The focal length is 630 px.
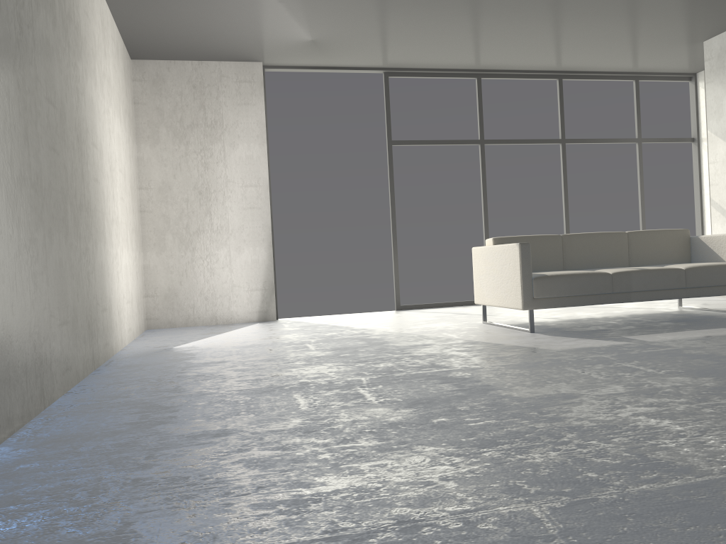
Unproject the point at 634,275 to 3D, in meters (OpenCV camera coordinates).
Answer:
(1.83, 0.03, 4.23)

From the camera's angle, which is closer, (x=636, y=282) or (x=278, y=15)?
(x=636, y=282)

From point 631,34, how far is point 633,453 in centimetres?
533

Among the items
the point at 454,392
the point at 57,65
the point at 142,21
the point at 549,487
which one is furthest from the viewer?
the point at 142,21

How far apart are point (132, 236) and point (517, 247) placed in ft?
10.4

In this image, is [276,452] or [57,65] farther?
[57,65]

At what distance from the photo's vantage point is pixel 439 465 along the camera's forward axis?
1.56 metres

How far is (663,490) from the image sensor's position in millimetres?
1321

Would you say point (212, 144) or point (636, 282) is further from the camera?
point (212, 144)

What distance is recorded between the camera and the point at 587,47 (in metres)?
6.14

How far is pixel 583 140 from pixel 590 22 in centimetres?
176

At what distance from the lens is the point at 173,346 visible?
442 centimetres

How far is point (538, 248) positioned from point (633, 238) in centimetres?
82

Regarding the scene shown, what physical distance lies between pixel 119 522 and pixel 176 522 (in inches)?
4.9

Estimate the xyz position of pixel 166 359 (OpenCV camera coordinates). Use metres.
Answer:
(-1.17, 0.52, 3.74)

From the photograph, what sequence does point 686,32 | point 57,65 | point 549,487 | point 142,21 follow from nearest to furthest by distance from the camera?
point 549,487 → point 57,65 → point 142,21 → point 686,32

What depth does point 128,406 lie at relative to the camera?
246 cm

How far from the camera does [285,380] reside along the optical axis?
2.83m

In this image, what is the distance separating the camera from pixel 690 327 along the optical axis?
13.0ft

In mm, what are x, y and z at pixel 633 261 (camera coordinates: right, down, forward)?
(2119, -81, 4926)

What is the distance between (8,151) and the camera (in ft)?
7.28

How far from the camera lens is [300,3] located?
475 cm

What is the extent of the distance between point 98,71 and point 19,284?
2.30 meters
